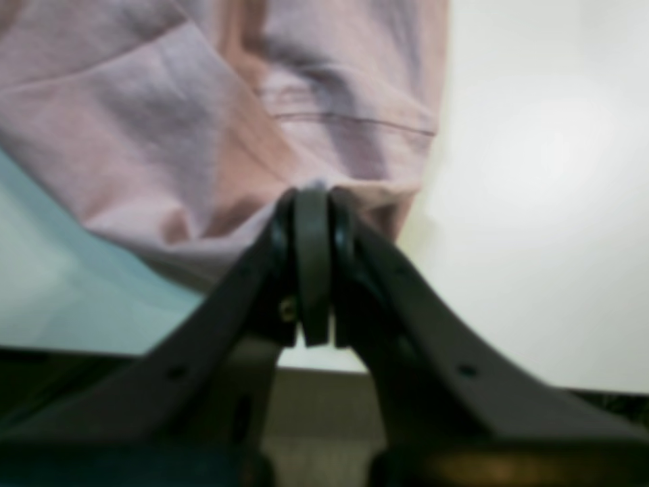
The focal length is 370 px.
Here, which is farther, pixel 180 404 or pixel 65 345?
pixel 65 345

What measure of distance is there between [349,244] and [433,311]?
28 mm

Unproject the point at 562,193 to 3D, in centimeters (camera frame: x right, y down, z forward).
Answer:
(11.2, -2.4, 17.4)

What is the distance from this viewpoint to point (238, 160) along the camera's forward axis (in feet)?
0.431

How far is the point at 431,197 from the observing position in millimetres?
168

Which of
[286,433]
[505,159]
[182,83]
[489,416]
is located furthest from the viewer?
[286,433]

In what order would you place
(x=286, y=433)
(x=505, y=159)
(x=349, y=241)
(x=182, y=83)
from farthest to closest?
(x=286, y=433) → (x=505, y=159) → (x=182, y=83) → (x=349, y=241)

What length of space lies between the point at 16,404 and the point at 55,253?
3.221 feet

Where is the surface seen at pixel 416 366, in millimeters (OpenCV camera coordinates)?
(16, 21, 63)

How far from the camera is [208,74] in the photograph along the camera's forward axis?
0.126 meters

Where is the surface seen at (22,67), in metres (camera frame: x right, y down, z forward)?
(-0.103, -0.060, 0.126)

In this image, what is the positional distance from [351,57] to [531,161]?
99mm

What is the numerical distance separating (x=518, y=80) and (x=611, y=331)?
0.130m

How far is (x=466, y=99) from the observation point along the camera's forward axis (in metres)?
0.166

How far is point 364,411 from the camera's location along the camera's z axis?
95.3cm

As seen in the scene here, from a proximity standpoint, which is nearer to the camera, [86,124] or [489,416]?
[489,416]

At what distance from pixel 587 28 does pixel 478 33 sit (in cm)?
5.3

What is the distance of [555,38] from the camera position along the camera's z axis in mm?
167

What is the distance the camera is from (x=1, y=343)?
0.503 ft

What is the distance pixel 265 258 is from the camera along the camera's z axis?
3.42 inches

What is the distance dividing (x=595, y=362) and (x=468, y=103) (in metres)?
0.142

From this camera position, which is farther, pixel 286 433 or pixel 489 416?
pixel 286 433

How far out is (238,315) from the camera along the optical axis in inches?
2.77
